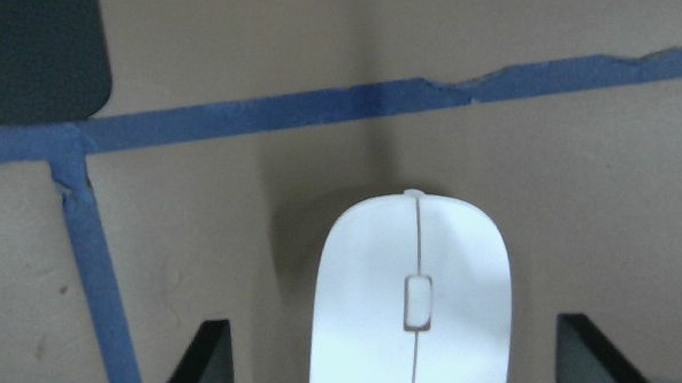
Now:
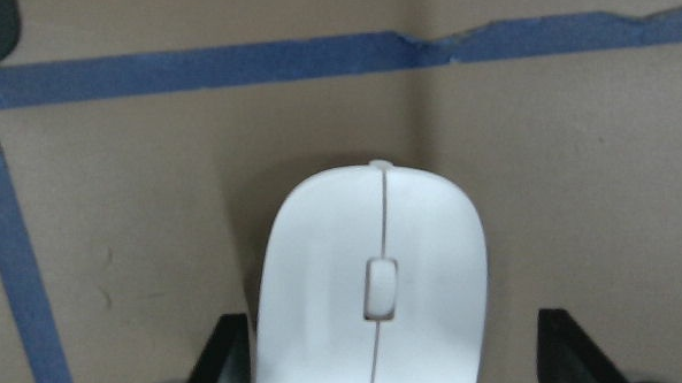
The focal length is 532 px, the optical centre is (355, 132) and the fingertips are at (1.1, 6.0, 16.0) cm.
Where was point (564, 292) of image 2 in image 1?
[581, 304]
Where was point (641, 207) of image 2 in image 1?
[648, 226]
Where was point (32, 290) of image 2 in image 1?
[113, 310]
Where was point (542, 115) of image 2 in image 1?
[554, 146]
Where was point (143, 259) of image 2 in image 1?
[208, 281]
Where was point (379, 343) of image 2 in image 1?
[418, 352]
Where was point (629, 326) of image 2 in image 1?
[645, 334]
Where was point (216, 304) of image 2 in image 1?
[271, 320]
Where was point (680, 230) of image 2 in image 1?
out of view
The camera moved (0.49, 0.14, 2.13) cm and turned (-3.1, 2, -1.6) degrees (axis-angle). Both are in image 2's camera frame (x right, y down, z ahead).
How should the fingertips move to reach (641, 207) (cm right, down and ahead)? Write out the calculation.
In image 1: (648, 226)
Lens distortion: small
Corrected for the turn = (648, 226) rotated by (3.1, -2, 1.6) degrees = (620, 203)
Parallax in x = 620 - 641 = -21 px
Pixels from centre = 620 - 355 = 265 px
Depth = (focal length * move right - pixels from centre * move ahead) / parallax = (532 * 0.49 - 265 * 2.13) / (-21) = (260.68 - 564.45) / (-21) = -303.77 / (-21) = 14.5 cm
Right of the camera = (x - centre x) * depth / focal length = (641 - 355) * 14.5 / 532 = 7.8 cm
Down from the camera = (y - centre y) * depth / focal length = (207 - 132) * 14.5 / 532 = 2.0 cm
Offset = (right, down, depth) - fingertips = (7.8, 2.0, 14.5) - (1.1, 6.0, 16.0) = (6.7, -4.0, -1.5) cm
Is that point where the fingertips would close? no
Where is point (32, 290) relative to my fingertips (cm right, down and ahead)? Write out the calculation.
In image 1: (113, 310)
Lens distortion: small
Corrected for the turn = (113, 310) rotated by (3.1, -2, 1.6) degrees = (90, 274)
Parallax in x = 90 - 32 = 58 px
Pixels from centre = 90 - 355 = -265 px
Depth = (focal length * move right - pixels from centre * move ahead) / parallax = (532 * 0.49 - (-265) * 2.13) / 58 = (260.68 - (-564.45)) / 58 = 825.13 / 58 = 14.2 cm
Right of the camera = (x - centre x) * depth / focal length = (32 - 355) * 14.2 / 532 = -8.6 cm
Down from the camera = (y - centre y) * depth / focal length = (290 - 132) * 14.2 / 532 = 4.2 cm
Offset = (right, down, depth) - fingertips = (-8.6, 4.2, 14.2) - (1.1, 6.0, 16.0) = (-9.7, -1.8, -1.8) cm
Is that point where the fingertips would close? no
